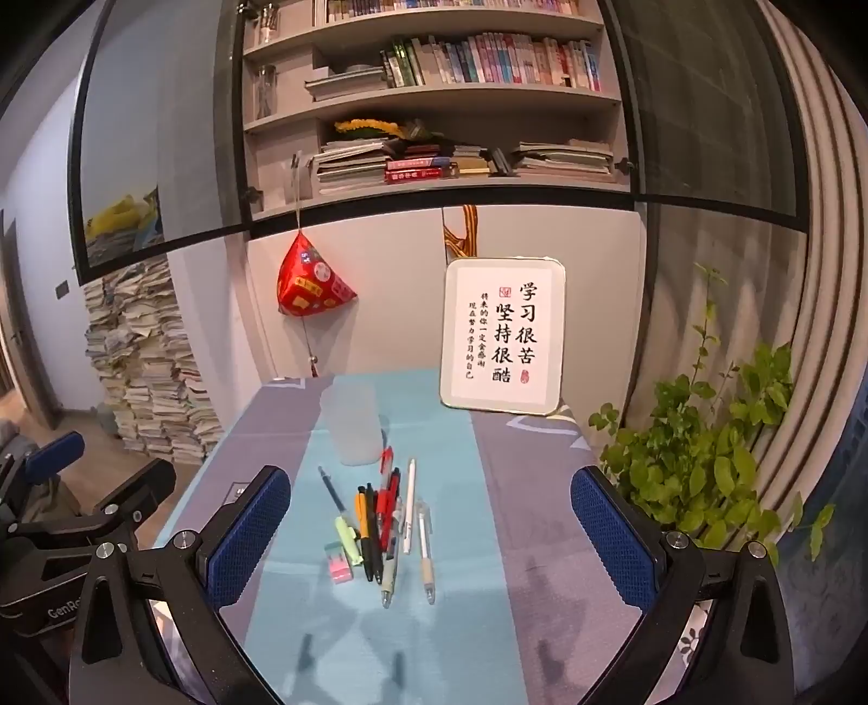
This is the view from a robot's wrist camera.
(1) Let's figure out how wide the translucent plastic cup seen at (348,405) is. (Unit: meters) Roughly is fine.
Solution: 0.07 meters
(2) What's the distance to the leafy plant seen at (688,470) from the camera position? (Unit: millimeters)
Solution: 482 millimeters
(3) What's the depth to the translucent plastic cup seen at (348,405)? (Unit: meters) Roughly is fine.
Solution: 0.39 meters
